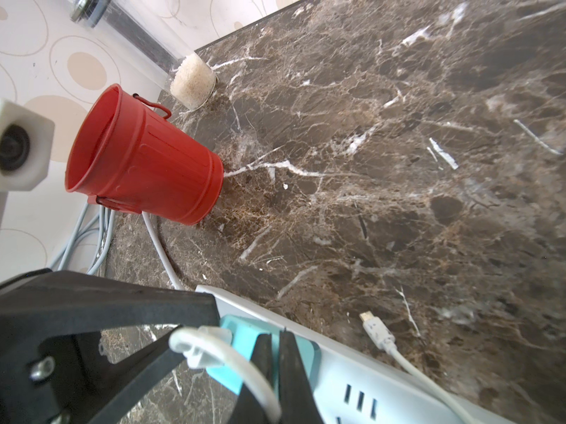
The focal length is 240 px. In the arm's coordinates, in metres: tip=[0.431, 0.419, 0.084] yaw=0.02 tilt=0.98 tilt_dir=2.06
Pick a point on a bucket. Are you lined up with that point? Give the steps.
Bucket: at (143, 158)
Going straight down, the gripper lands at: (277, 346)
Error right in the image ≈ -0.134 m
Error up in the image ≈ 0.126 m
Image right, in the arm's axes = (cos(yaw), sin(yaw)) = (cos(0.02), sin(0.02)) = (1.000, 0.020)
Image up, in the arm's axes = (-sin(yaw), cos(yaw)) = (-0.020, 1.000)
Move = error right × image right + error up × image up = -0.134 × (1.000, 0.020) + 0.126 × (-0.020, 1.000) = (-0.137, 0.123) m
New position = tip + move = (0.431, 0.419) + (-0.137, 0.123) = (0.294, 0.542) m
Length of the move = √((-0.137)² + 0.123²) = 0.184 m
Lined up (within 0.02 m)? 0.184 ≥ 0.02, so no
